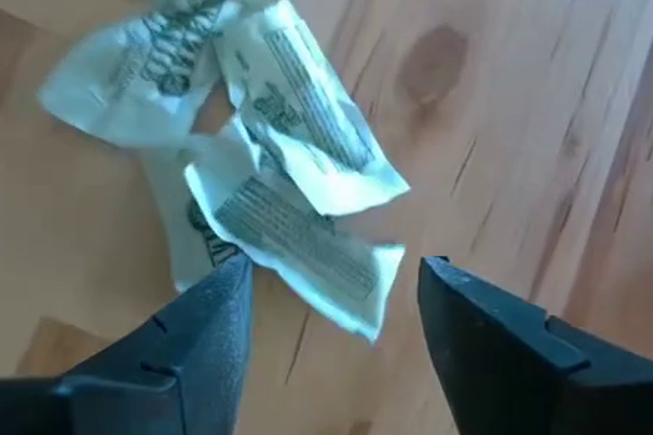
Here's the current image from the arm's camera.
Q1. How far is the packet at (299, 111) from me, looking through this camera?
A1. The depth is 12.4 cm.

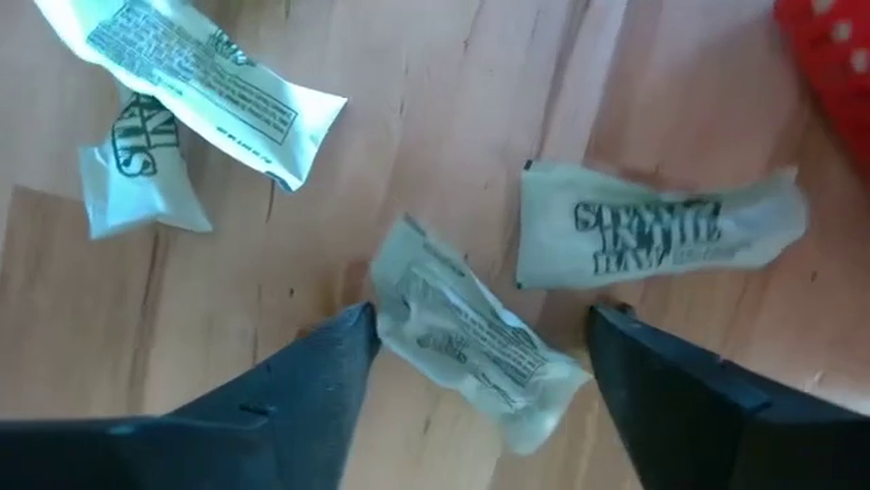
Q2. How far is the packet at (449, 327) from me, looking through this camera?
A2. The depth is 10.3 cm.

